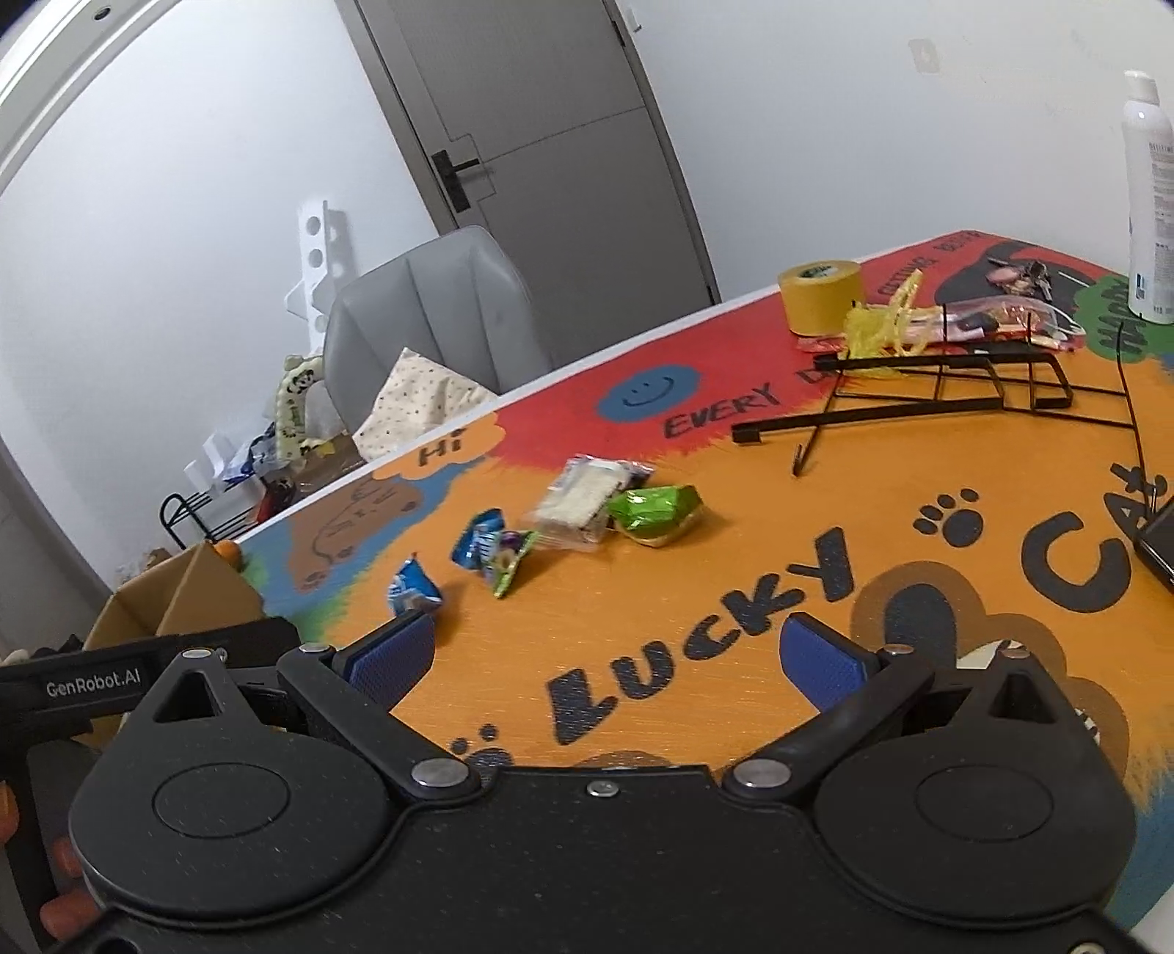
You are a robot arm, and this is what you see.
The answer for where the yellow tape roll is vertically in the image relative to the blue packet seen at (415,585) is up.
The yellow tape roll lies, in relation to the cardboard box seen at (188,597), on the right side of it in the image.
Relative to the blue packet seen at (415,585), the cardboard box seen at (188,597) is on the left in the image.
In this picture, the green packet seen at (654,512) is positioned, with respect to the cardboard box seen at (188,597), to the right.
